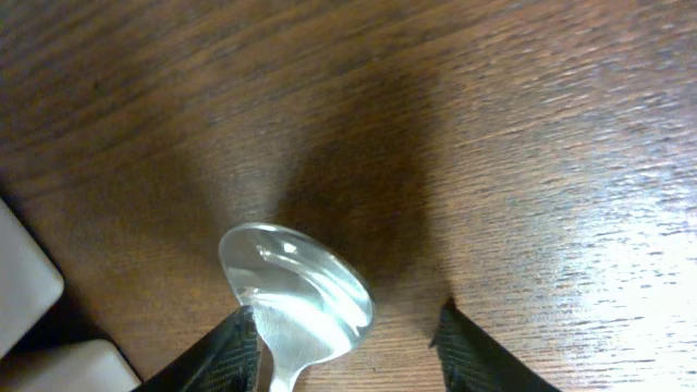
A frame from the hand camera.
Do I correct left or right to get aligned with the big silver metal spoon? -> Left
